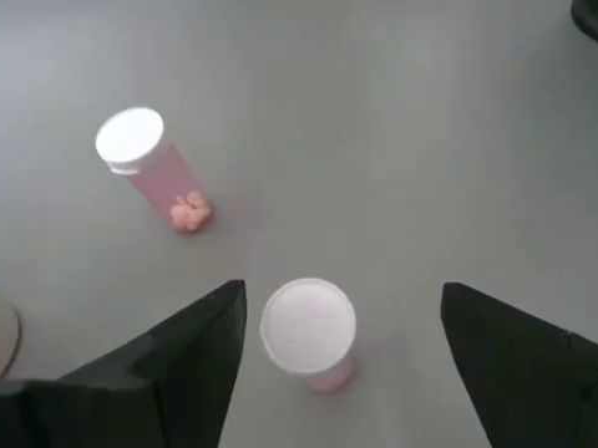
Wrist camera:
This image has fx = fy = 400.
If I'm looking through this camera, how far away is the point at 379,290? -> about 168mm
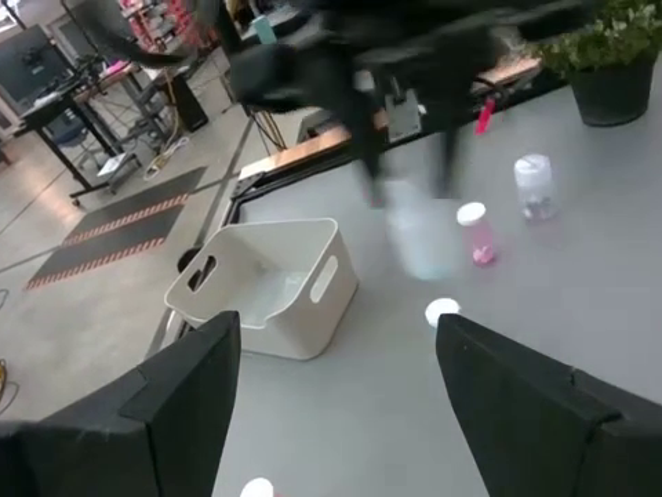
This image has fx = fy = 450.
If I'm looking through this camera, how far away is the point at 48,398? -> about 1916mm
